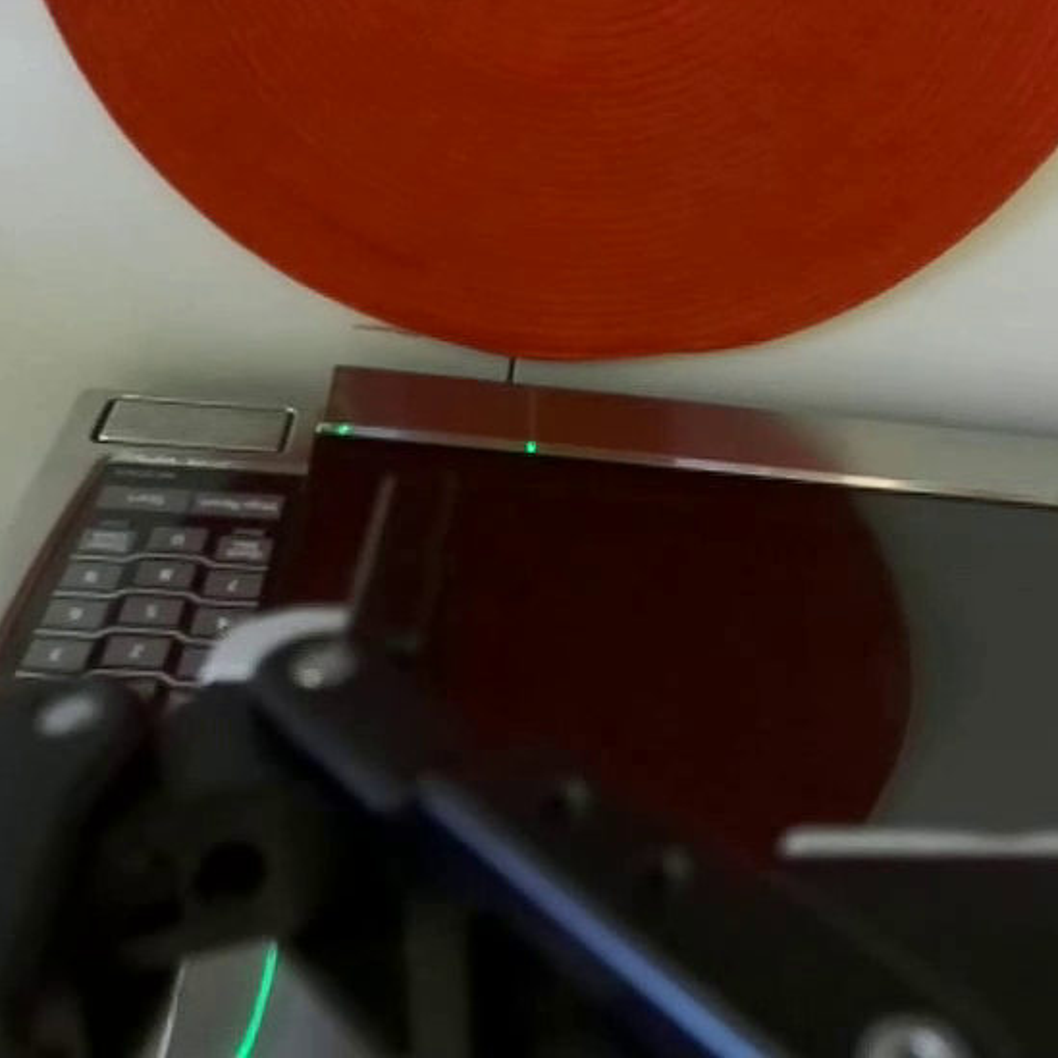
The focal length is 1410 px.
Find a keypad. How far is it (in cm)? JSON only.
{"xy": [155, 582], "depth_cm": 41.6}
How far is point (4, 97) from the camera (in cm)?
48.3
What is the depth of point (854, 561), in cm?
46.5
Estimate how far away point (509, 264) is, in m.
0.52
